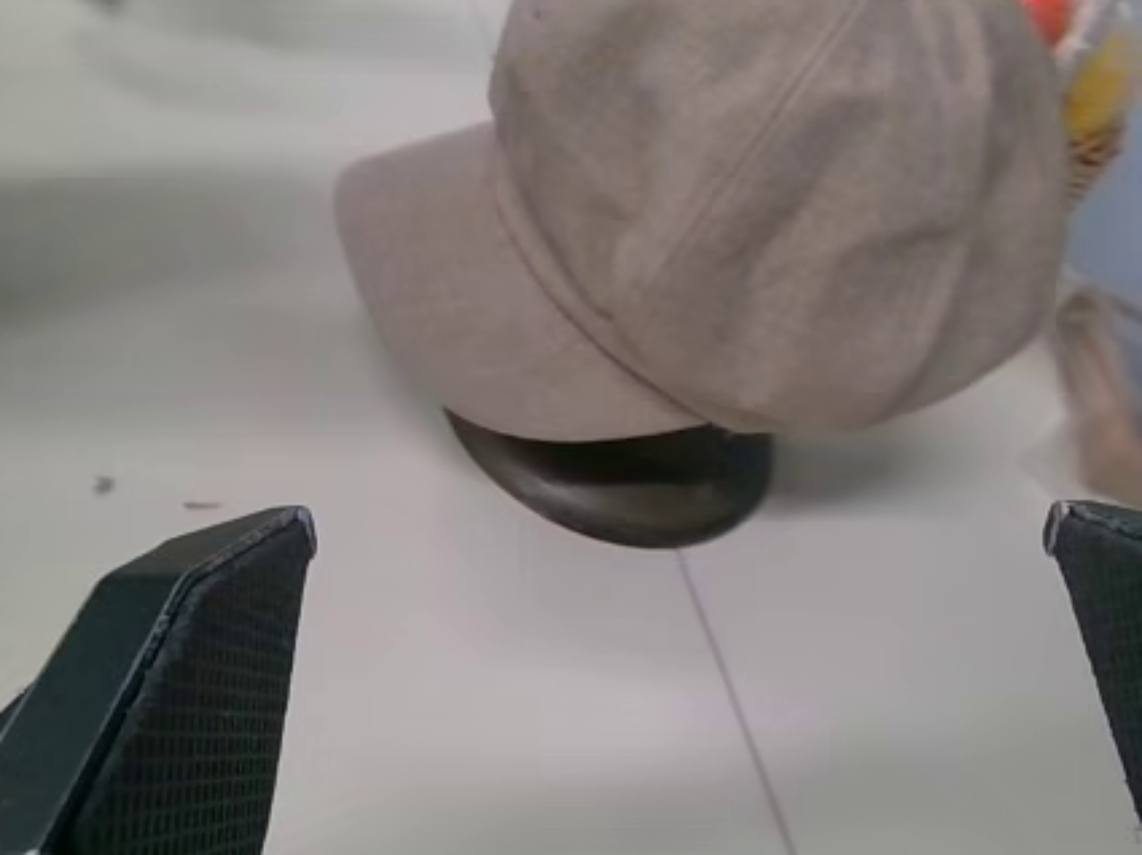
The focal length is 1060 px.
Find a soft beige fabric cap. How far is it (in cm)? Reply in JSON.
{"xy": [759, 197], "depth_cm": 28.5}
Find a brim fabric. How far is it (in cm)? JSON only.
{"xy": [466, 318], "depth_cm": 35.0}
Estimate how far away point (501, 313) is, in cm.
34.6
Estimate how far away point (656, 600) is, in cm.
42.4
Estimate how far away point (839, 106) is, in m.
0.278
